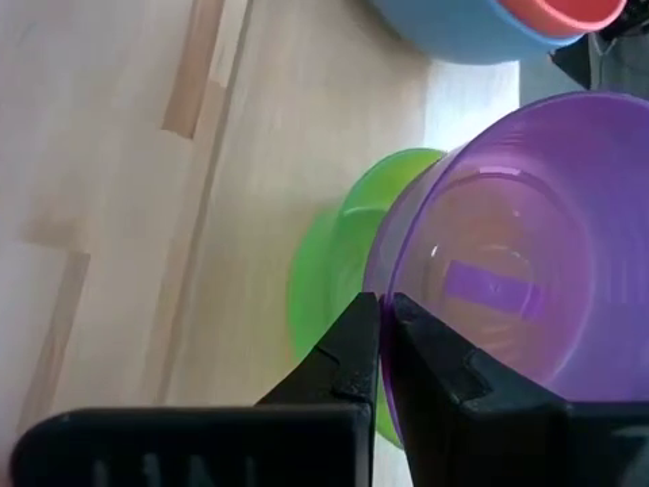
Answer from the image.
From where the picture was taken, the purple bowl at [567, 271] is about 15.0 cm away.
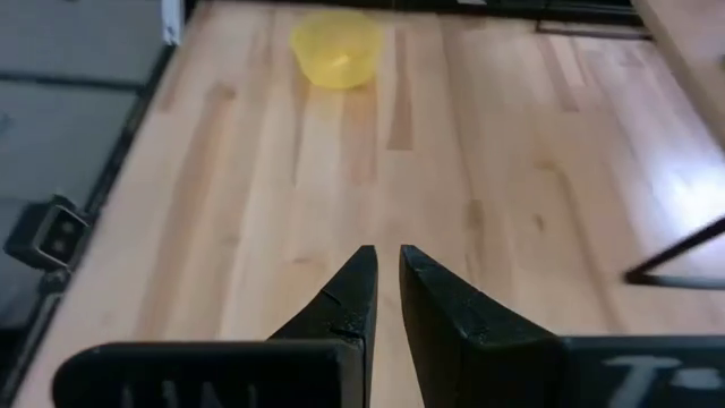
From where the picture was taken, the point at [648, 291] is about 34.7 cm away.
